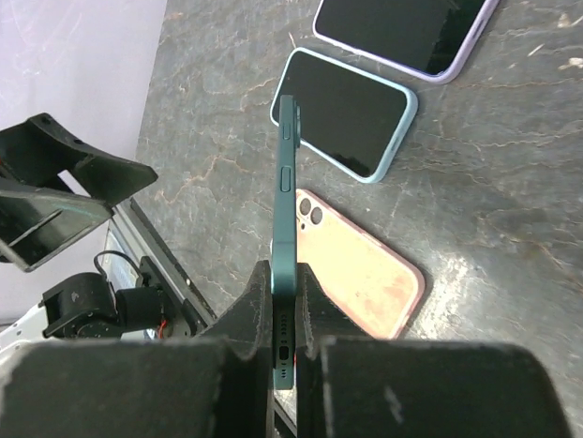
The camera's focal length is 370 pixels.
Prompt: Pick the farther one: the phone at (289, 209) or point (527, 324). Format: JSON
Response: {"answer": "point (527, 324)"}

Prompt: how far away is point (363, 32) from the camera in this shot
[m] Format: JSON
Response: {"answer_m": 0.288}

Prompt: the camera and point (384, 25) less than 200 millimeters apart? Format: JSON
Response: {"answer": false}

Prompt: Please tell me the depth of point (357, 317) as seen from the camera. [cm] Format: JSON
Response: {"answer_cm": 30.0}

